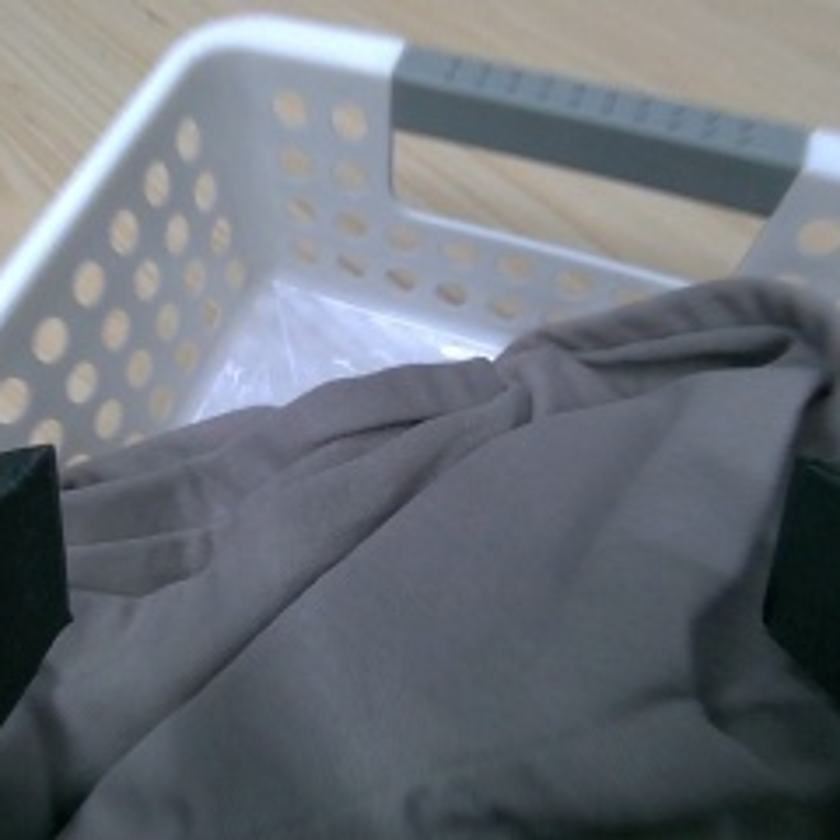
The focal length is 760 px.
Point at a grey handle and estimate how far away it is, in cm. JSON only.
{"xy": [593, 106], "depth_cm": 14.6}
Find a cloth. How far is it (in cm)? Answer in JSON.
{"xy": [439, 579], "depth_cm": 14.6}
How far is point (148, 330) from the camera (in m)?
0.176
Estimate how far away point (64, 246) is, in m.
0.141
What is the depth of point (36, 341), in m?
0.144
